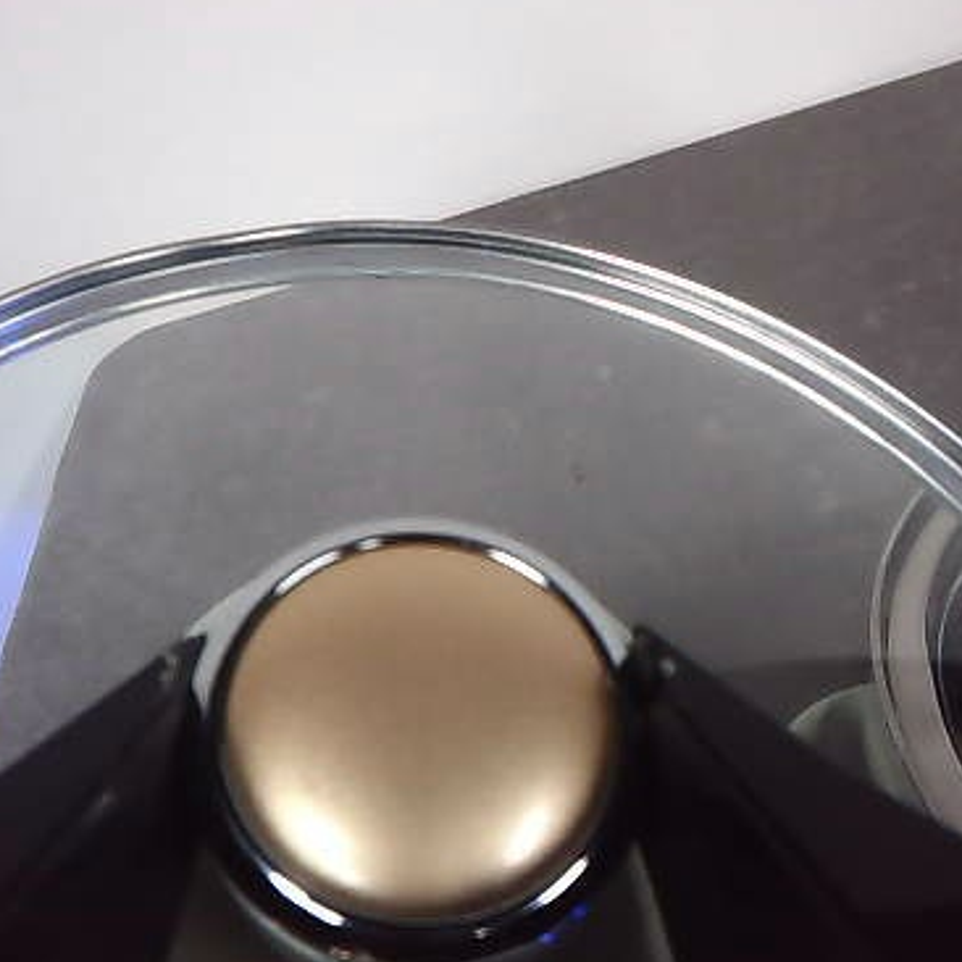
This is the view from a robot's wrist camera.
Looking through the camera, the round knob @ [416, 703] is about 111 mm away.
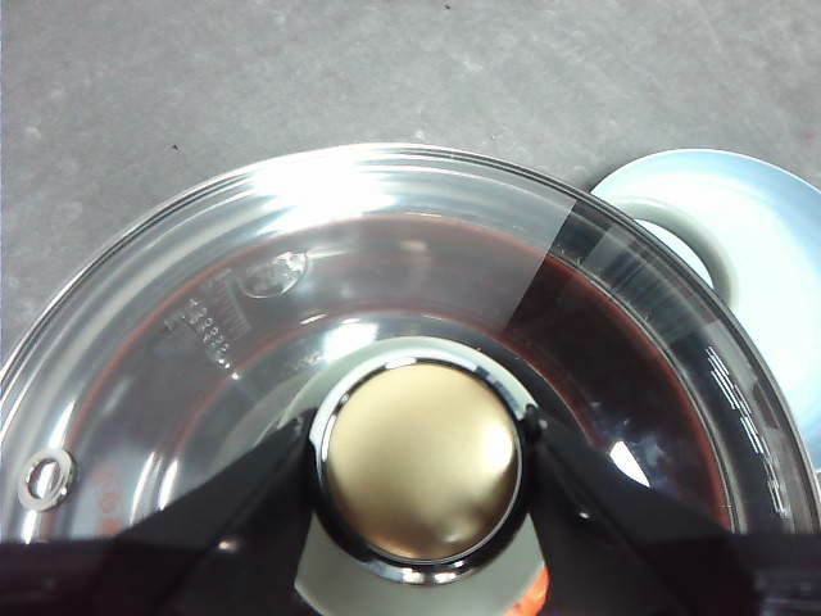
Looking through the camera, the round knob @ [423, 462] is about 106 mm away.
